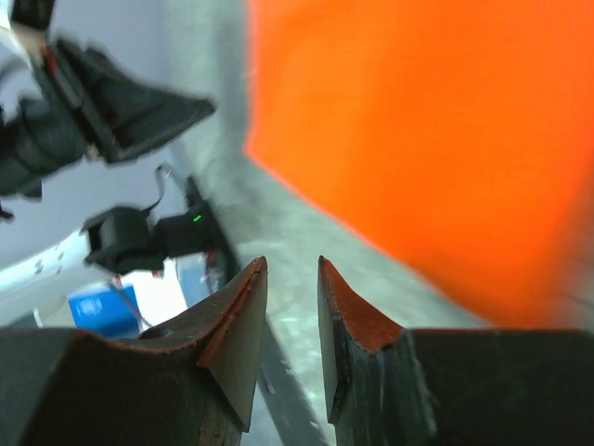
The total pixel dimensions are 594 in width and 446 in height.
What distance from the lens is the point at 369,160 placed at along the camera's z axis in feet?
0.555

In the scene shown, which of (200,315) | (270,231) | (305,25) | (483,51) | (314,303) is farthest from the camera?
(270,231)

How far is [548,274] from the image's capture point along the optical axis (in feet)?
0.374

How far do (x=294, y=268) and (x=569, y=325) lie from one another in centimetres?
21.1

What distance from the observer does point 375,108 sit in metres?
0.160

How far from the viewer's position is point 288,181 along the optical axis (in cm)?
25.1

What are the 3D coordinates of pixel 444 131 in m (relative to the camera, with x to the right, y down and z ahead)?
(0.050, -0.032, 0.131)

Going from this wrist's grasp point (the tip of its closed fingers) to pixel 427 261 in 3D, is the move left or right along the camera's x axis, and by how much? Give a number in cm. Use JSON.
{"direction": "right", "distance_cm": 5.6}

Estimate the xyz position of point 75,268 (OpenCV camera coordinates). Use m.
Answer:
(-0.279, 0.058, 0.440)

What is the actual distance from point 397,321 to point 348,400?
5.70 inches

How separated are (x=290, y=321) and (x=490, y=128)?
265mm

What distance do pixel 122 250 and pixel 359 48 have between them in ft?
1.275

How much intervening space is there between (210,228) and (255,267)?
401 millimetres

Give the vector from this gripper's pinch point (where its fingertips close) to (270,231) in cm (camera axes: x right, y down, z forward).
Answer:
(-2.6, -0.9, 18.9)

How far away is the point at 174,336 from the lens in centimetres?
7.1

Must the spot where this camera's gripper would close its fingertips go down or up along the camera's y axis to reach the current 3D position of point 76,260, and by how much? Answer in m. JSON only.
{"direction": "down", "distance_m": 0.029}

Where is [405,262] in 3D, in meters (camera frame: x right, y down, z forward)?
(0.044, 0.018, 0.161)

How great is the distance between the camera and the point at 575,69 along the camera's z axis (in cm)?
9.4

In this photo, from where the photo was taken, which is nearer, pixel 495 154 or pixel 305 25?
pixel 495 154

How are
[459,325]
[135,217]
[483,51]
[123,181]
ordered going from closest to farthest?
[483,51]
[459,325]
[135,217]
[123,181]

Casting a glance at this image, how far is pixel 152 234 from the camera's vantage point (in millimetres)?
471

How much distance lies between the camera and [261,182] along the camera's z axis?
1.107ft

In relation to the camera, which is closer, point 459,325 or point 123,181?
point 459,325

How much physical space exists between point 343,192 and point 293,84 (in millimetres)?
77

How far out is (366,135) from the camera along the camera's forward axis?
0.168 meters

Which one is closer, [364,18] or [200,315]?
[200,315]

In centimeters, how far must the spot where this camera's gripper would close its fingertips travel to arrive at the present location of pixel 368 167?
6.0
